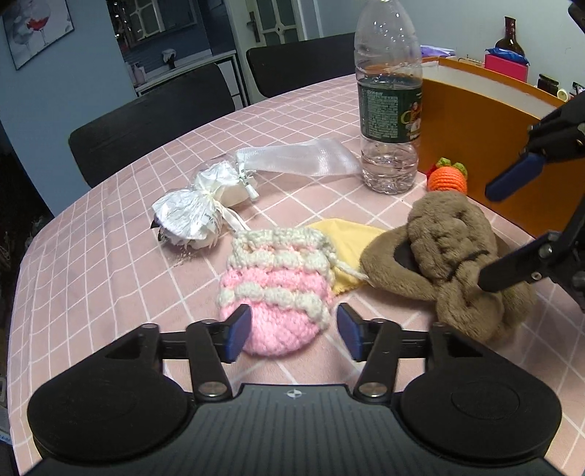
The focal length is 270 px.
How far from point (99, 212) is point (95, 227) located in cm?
4.5

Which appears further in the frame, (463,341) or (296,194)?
(296,194)

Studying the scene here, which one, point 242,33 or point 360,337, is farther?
point 242,33

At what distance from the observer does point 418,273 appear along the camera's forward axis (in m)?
0.172

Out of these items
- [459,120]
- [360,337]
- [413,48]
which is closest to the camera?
[360,337]

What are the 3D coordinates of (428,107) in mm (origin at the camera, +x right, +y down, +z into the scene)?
(138, -140, 234)

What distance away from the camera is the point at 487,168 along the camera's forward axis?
215 mm

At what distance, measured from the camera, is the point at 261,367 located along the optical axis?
17.6 centimetres

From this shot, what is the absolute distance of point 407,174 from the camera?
263 millimetres

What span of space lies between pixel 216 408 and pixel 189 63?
7.824 ft

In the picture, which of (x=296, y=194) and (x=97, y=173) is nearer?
(x=296, y=194)

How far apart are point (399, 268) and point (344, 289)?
1.84 inches

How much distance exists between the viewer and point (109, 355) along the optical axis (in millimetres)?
65

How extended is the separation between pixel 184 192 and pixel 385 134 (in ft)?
0.660

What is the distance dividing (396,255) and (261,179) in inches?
8.21

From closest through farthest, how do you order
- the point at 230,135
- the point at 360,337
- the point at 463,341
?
the point at 463,341 → the point at 360,337 → the point at 230,135

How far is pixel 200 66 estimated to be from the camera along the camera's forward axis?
152.3 cm

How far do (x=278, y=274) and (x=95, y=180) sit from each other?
1.821 ft

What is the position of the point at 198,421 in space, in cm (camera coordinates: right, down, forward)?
(-2.0, 3.8, 4.6)

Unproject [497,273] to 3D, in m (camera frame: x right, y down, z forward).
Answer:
(0.103, 0.015, 0.110)

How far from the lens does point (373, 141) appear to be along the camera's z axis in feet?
0.794

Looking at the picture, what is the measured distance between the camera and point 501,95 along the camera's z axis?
0.285m

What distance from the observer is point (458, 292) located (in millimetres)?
142
